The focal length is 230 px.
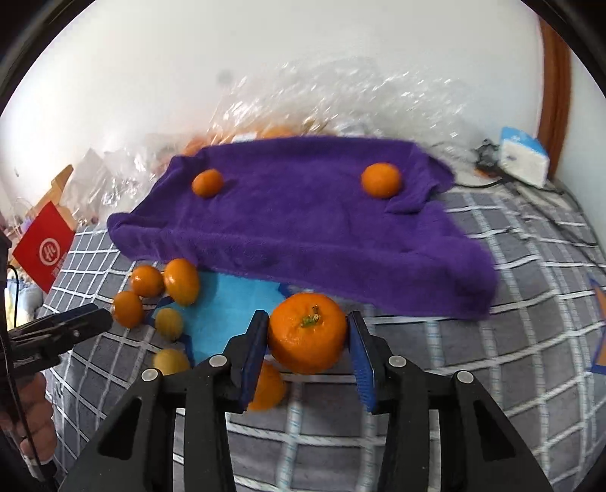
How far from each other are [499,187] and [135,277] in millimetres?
434

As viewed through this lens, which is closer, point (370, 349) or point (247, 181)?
point (370, 349)

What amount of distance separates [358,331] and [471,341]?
9.3 cm

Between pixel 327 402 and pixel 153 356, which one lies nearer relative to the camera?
pixel 327 402

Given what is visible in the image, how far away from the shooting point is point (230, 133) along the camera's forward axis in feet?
1.176

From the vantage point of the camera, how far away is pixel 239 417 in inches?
4.39

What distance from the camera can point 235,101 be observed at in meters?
0.335

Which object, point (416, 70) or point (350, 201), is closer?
point (350, 201)

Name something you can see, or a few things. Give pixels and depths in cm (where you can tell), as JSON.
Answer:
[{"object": "stemmed mandarin", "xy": [308, 333], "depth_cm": 9.4}, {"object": "purple towel", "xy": [295, 235]}, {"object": "grey checked cloth", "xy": [492, 360], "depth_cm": 10.5}]

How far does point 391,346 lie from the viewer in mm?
131

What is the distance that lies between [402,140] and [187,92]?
453 mm

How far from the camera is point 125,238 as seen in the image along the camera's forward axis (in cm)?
20.2

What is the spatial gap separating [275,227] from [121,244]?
18.8 cm

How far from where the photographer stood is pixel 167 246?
7.44 inches

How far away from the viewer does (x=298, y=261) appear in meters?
0.154

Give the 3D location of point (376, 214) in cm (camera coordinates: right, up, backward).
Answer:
(6.4, 4.0, -20.8)

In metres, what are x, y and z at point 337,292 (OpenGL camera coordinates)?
(0.021, -0.024, -0.160)

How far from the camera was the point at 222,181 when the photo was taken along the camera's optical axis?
27.2 centimetres
